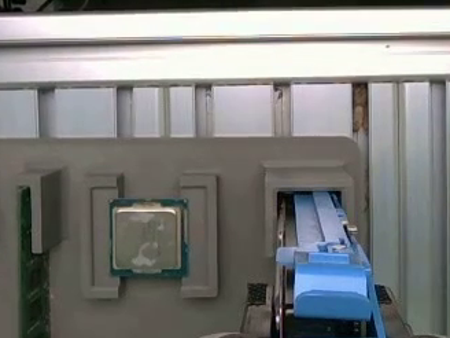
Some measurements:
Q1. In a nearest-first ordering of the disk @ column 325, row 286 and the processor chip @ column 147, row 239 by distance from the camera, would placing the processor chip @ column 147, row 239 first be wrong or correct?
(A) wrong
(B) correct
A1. A

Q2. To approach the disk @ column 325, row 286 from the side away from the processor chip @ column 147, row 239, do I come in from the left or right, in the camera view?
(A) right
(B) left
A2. A

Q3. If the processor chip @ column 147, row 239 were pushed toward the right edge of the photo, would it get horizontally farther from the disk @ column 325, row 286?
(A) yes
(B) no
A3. B

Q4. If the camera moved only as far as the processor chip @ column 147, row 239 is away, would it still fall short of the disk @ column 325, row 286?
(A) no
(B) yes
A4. A

